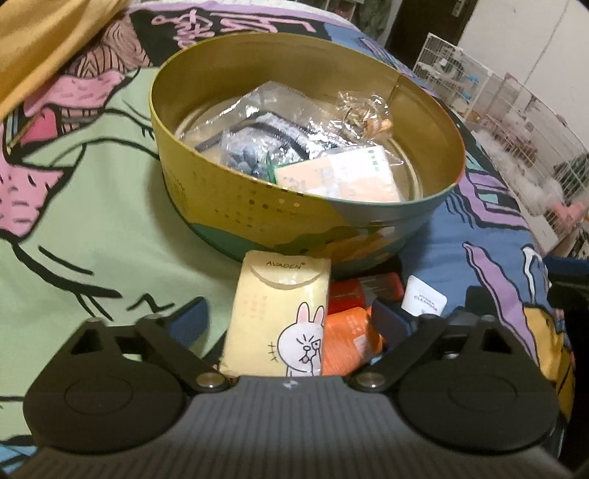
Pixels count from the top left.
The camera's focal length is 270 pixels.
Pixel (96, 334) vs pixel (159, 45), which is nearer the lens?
pixel (96, 334)
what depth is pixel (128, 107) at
24.0 cm
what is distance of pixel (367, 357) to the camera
14.7 cm
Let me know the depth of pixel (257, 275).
14.9 cm
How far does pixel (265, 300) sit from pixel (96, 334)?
8.8 cm
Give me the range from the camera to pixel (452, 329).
8.2 cm
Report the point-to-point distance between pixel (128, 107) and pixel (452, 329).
33.3 cm
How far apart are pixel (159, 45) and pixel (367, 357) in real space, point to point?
51.8 cm
